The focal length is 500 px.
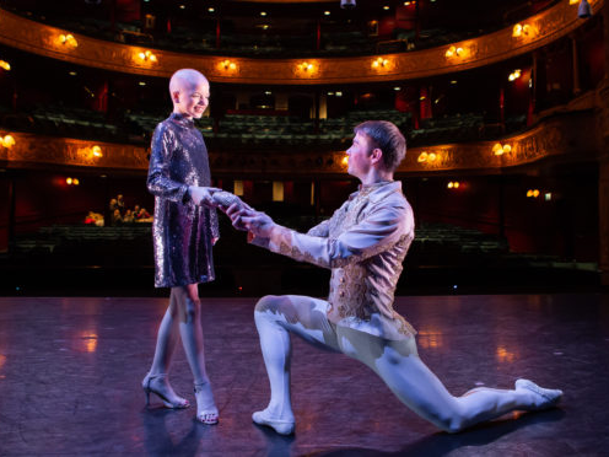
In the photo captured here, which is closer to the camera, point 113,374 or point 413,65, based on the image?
point 113,374

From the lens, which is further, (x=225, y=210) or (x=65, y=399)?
(x=65, y=399)

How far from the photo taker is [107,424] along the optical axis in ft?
6.66

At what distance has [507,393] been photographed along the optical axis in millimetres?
2152

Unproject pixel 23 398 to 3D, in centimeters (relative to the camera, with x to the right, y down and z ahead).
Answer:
(-135, 82, 235)

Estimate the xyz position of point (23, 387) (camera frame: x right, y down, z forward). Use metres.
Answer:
(-1.45, 0.82, 2.52)

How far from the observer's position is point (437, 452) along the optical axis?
1.83 m

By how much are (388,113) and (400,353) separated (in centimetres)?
1983

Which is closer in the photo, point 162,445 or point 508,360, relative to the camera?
point 162,445

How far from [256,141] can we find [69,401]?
16.5m

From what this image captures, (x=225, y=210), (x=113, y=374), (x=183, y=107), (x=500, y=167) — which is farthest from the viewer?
(x=500, y=167)

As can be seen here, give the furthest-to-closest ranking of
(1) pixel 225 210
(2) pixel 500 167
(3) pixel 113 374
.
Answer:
1. (2) pixel 500 167
2. (3) pixel 113 374
3. (1) pixel 225 210

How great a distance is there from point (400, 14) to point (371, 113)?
493cm

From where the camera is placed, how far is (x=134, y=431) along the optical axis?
1956 millimetres

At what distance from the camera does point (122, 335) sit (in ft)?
13.1

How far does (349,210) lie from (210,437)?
1.03 metres

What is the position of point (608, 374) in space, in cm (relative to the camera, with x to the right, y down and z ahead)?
(176, 84, 295)

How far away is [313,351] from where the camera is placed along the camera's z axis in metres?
3.51

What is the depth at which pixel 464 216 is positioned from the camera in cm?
1856

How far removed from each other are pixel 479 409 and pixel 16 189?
669 inches

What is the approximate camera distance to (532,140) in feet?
42.3

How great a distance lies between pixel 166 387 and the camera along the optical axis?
88.4 inches

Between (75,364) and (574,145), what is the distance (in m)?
10.9
